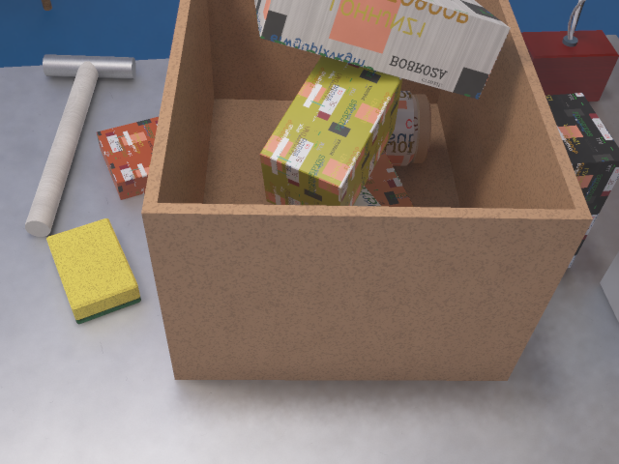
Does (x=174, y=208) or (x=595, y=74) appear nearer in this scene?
(x=174, y=208)

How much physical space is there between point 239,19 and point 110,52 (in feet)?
4.931

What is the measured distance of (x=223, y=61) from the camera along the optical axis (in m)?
0.832

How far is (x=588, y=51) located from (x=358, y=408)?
0.538m

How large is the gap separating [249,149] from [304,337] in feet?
1.024

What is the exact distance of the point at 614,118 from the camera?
89.1 cm

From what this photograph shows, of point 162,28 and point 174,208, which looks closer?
point 174,208

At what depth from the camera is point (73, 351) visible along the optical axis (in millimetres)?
635

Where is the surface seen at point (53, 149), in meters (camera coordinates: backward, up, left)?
(-0.771, 0.091, 0.282)

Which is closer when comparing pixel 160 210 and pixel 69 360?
pixel 160 210

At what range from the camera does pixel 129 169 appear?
75.1cm

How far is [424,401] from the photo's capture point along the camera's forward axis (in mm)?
618

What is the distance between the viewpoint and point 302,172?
53.0 centimetres

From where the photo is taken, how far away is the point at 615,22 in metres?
2.406

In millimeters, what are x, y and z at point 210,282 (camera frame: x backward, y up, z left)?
(-513, -37, 73)

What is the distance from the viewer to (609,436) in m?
0.605

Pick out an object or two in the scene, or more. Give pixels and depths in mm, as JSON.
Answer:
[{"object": "hammer", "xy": [70, 128], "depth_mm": 794}, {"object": "sponge", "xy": [94, 271], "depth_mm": 661}, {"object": "box", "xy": [331, 135], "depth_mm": 542}]

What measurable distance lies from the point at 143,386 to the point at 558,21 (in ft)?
7.257
